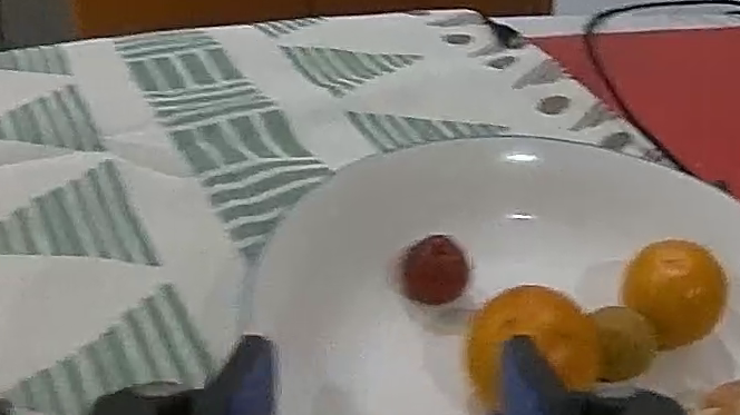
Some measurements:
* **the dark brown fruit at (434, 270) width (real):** 1 in.
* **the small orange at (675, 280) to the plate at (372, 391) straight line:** 4 in.
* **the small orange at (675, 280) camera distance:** 11 in.
